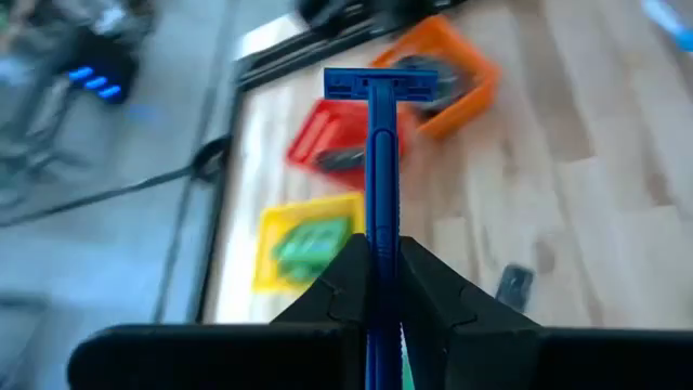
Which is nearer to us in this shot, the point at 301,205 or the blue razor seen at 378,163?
blue razor seen at 378,163
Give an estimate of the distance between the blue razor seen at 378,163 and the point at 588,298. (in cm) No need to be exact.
33
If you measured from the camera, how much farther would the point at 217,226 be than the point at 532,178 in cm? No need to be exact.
21
